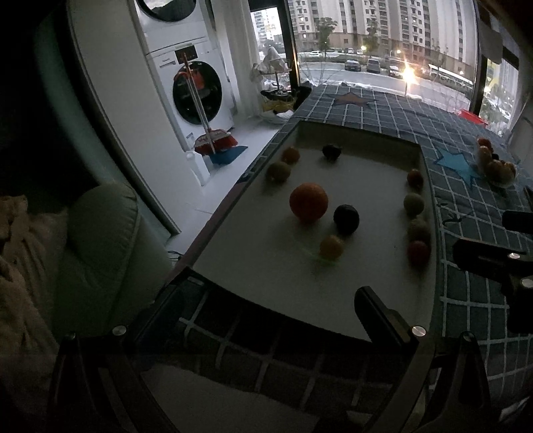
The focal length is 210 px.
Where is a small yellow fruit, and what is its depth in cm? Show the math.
Position in the image: (331, 246)
Endpoints: (331, 235), (331, 260)
Apparent span = 260 - 235 = 25 px
True span ≈ 2.2 cm
Depth = focal length × true span / apparent span = 210 × 2.2 / 25 = 18.5 cm
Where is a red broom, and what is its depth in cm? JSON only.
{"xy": [213, 140], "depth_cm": 116.4}
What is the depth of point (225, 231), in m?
0.199
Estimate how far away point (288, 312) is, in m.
0.161
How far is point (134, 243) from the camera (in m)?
0.452
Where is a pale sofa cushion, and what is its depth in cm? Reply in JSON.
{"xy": [100, 240], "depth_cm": 38.2}
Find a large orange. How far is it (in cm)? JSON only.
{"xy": [309, 202], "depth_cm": 19.4}
